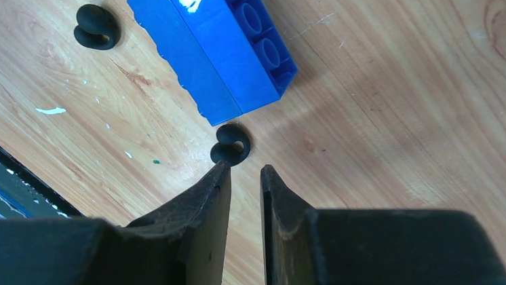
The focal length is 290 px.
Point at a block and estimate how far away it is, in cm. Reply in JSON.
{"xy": [200, 11], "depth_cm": 10.8}
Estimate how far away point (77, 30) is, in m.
0.160
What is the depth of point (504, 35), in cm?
10.7
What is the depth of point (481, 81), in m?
0.118
